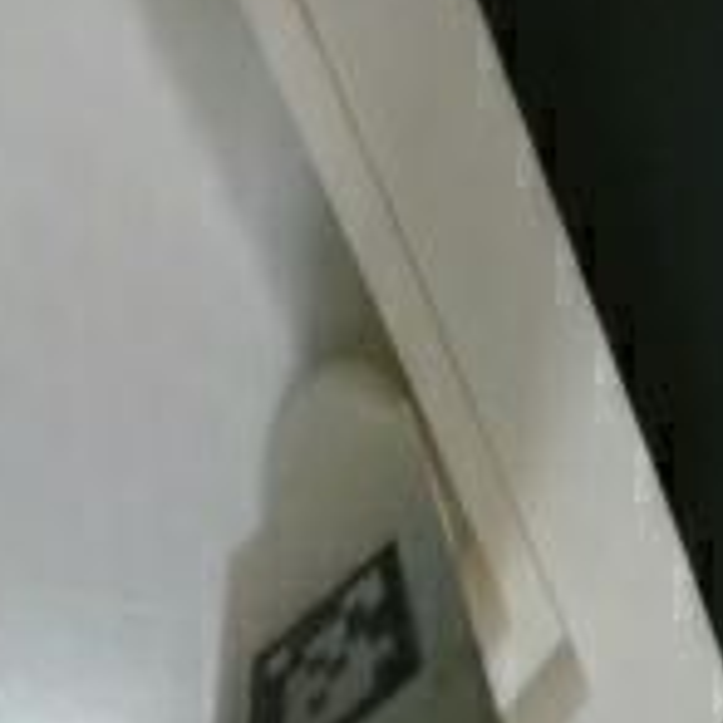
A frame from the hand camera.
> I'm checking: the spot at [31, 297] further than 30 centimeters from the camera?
No
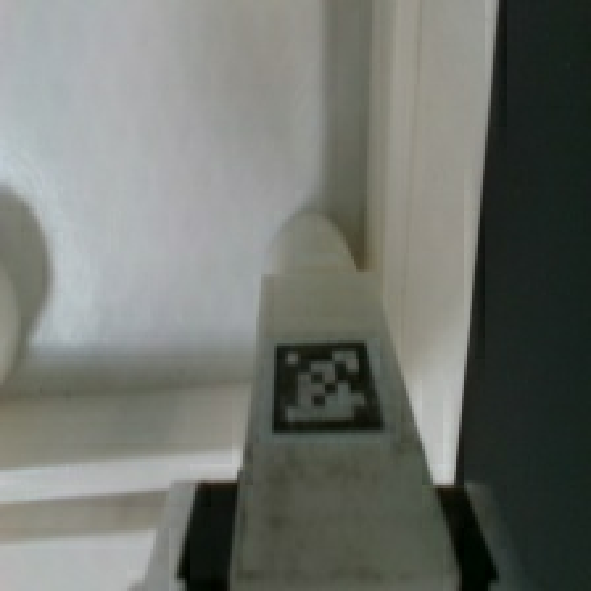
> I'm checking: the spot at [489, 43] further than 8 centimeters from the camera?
Yes
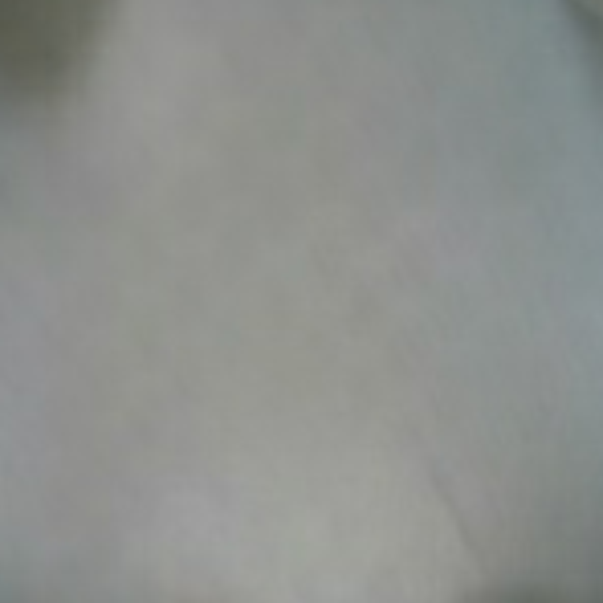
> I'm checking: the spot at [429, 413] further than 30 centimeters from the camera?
No
